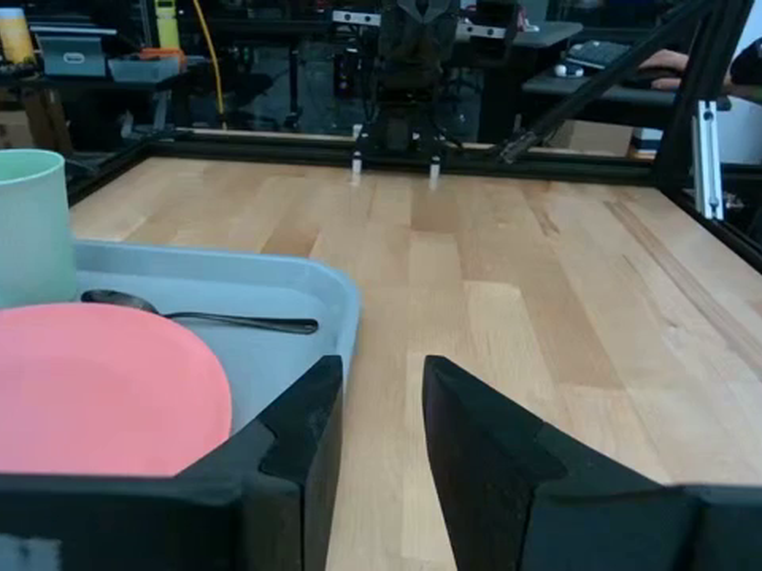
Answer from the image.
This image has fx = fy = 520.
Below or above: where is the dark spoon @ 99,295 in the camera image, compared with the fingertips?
Above
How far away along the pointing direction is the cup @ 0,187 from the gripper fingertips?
About 9.1 in
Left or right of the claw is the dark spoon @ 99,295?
Left
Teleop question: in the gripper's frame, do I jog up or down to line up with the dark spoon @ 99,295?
Down
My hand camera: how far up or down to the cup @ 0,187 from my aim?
0.2 in up
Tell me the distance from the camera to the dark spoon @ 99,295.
About 16.0 in
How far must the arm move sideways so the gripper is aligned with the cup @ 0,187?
8.8 in left
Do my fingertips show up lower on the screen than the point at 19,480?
No
